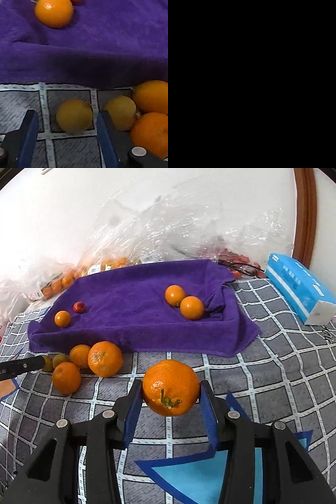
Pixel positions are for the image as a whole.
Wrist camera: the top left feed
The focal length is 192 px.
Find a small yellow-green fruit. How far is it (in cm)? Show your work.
Location: (74, 115)
Opposite edges: (56, 120), (92, 111)
Span in pixels = sqrt((92 - 56)^2 + (120 - 111)^2) = 37 px
Real span: about 2.6 cm
Depth = focal length * real span / span in pixels = 192 * 2.6 / 37 = 13.5 cm
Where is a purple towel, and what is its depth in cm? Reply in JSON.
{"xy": [101, 25], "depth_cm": 19.6}
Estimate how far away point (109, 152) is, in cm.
8.3
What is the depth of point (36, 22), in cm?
16.2
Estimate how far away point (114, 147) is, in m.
0.08
